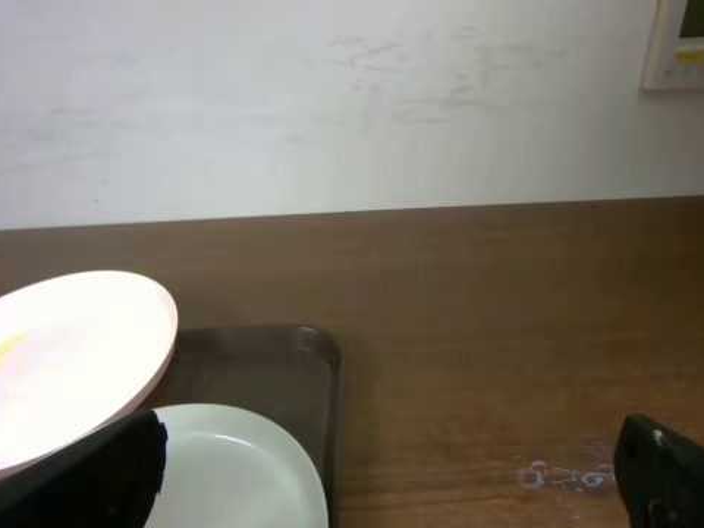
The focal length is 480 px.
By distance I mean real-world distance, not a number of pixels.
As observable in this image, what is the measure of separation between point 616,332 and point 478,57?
0.339 meters

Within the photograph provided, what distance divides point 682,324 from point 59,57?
2.242 feet

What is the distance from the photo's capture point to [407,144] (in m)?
0.585

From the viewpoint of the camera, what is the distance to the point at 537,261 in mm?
486

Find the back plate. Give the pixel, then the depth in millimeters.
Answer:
(40, 367), 392 millimeters

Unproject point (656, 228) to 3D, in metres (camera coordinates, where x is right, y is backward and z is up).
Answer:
(0.359, -0.533, 0.043)

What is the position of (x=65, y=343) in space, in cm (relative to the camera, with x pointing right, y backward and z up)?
(-23.3, -40.5, -6.5)

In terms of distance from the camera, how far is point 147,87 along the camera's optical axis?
22.05 inches

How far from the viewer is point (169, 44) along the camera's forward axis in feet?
1.761

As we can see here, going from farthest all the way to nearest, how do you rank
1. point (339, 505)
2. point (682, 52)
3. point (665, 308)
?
point (682, 52) > point (665, 308) > point (339, 505)

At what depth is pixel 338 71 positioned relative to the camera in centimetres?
54.5

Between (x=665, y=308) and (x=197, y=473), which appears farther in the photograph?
(x=665, y=308)

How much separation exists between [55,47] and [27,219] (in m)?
0.230

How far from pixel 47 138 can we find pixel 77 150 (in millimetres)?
33

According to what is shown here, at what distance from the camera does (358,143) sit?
0.587m

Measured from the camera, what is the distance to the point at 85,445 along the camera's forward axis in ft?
0.261

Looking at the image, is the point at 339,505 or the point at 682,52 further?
the point at 682,52

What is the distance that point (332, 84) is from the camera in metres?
0.552
